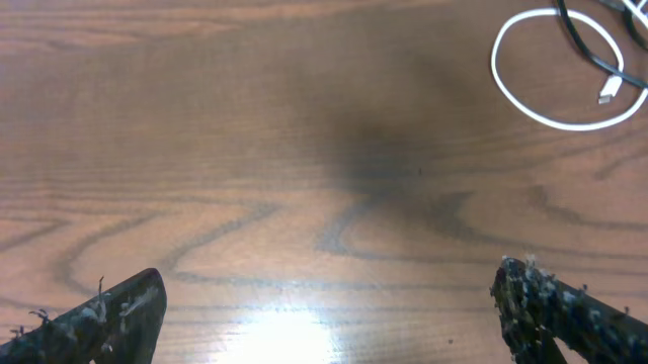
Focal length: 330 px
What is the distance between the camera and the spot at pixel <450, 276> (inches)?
Close to 10.0 inches.
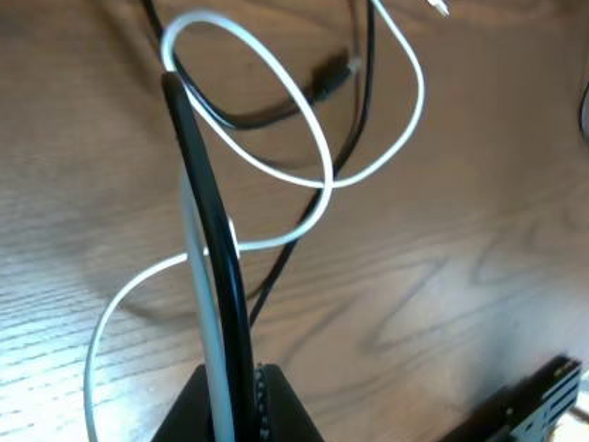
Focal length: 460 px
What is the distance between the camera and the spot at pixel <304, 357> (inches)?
Close to 12.5 inches.
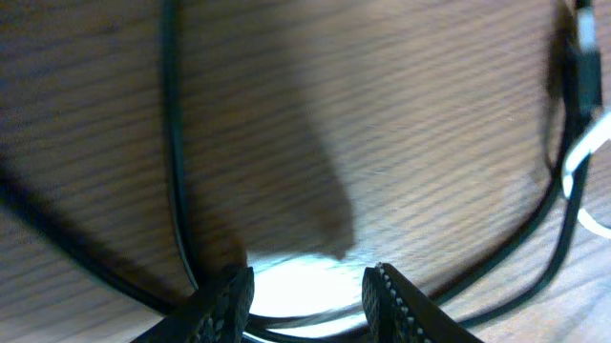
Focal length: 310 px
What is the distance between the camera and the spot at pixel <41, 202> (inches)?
Close to 3.0 inches.
